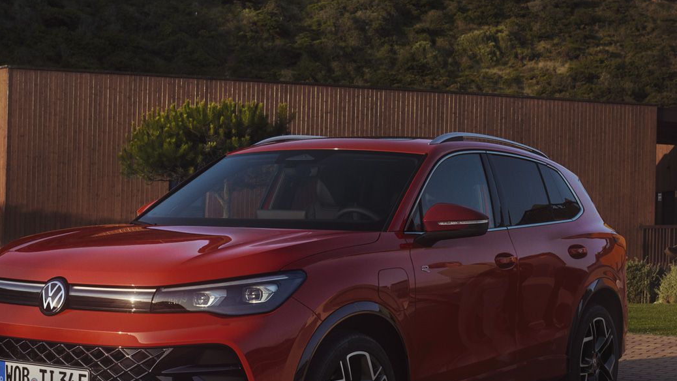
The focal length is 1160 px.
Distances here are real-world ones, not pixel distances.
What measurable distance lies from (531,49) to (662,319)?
57166 millimetres

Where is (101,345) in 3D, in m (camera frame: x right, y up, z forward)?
(-1.03, -0.67, 5.06)

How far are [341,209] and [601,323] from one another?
261 centimetres

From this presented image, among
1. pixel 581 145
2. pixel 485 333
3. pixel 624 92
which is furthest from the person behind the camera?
pixel 624 92

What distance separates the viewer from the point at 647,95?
63766 millimetres

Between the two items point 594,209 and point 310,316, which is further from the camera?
point 594,209

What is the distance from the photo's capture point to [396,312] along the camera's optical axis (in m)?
5.72

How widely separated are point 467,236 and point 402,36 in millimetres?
66514

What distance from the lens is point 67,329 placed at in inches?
203

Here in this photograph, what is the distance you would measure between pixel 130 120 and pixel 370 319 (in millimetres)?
24313

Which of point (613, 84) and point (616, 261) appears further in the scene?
point (613, 84)

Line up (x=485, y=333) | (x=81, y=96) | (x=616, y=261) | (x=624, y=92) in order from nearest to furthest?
(x=485, y=333) → (x=616, y=261) → (x=81, y=96) → (x=624, y=92)

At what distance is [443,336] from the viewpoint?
241 inches

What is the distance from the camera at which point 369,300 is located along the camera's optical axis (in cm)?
552

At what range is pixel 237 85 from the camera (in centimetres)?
3011

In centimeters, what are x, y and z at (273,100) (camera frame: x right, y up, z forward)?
(-171, 237, 3058)

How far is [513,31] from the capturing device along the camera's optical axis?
241 feet

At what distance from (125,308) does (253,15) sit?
217 ft

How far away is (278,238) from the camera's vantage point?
5541 mm

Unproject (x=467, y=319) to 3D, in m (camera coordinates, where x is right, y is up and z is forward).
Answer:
(0.71, -0.70, 6.32)

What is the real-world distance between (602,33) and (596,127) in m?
42.3

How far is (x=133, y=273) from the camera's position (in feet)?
16.8

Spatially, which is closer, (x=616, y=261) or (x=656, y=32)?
(x=616, y=261)
